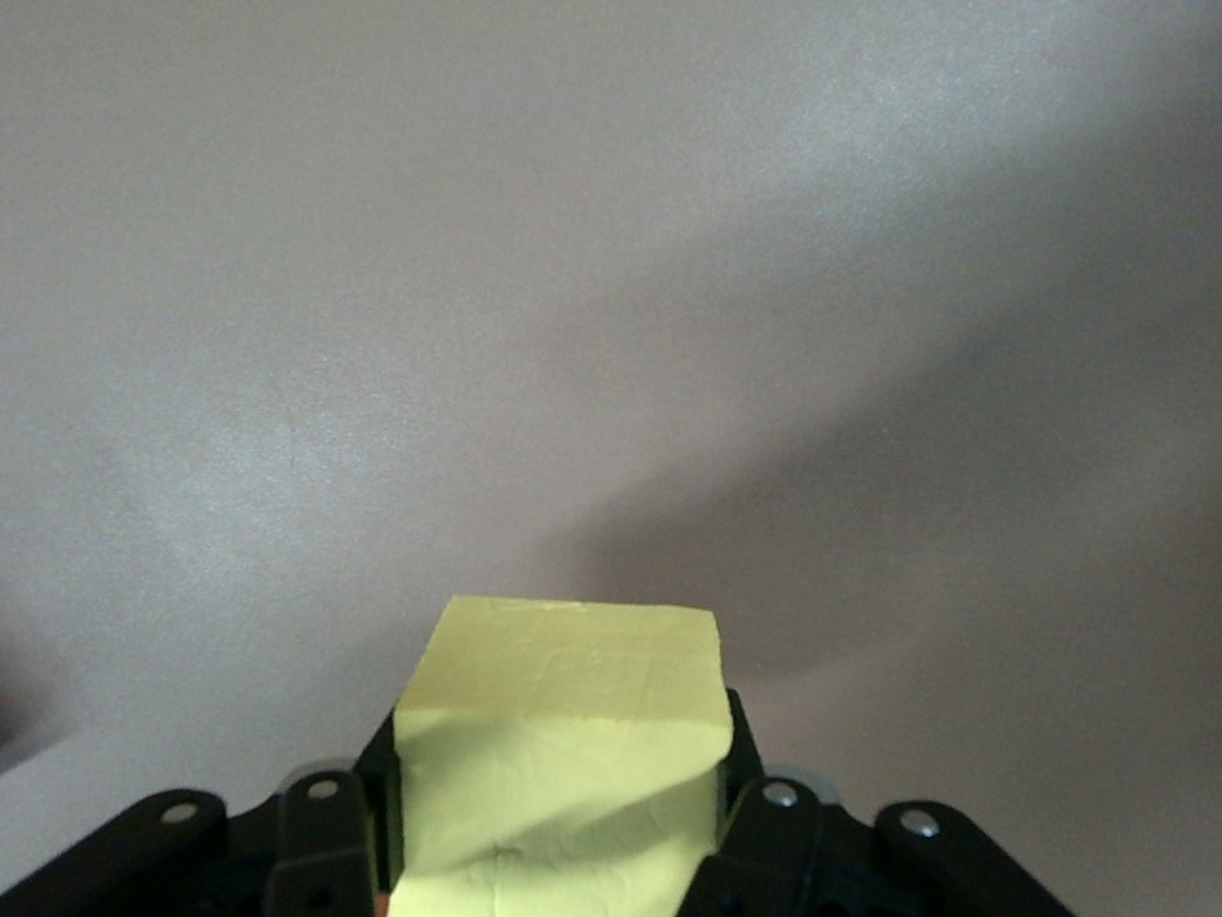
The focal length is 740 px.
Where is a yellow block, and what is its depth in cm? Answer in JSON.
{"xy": [562, 726], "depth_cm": 12.5}
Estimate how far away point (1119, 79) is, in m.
0.23
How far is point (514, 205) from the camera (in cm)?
23.0
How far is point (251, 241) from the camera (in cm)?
22.8
